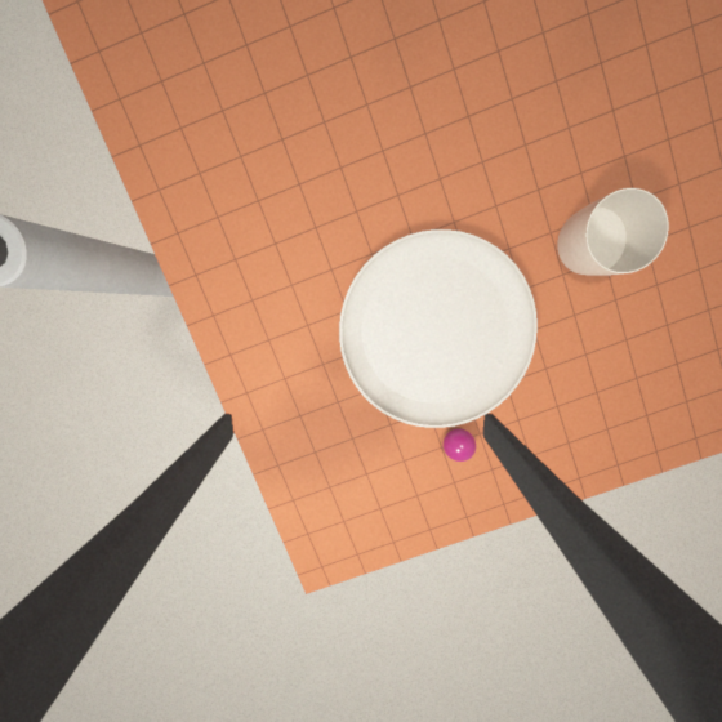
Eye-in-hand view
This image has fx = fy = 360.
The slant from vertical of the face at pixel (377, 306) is 90 degrees.
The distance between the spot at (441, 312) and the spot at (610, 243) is 8.9 inches.
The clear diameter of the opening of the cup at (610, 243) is 3.4 inches.
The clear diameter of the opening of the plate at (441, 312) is 9.6 inches.
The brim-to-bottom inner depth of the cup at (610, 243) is 2.3 inches.
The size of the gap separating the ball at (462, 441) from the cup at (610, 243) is 9.5 inches.
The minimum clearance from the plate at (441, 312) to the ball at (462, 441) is 0.2 inches.
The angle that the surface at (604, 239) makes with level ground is 0 degrees.
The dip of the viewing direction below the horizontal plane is 82 degrees.
